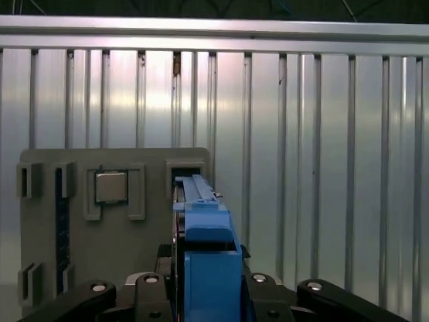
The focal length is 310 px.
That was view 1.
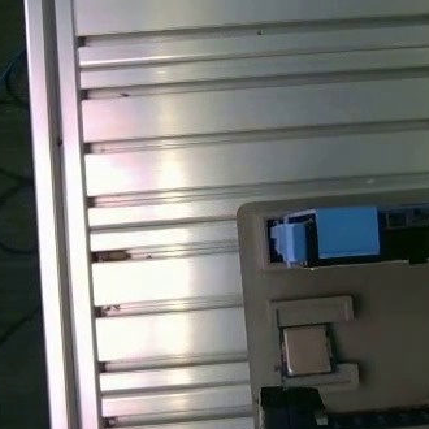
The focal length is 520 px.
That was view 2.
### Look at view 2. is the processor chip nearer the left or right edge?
right

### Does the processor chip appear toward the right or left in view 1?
left

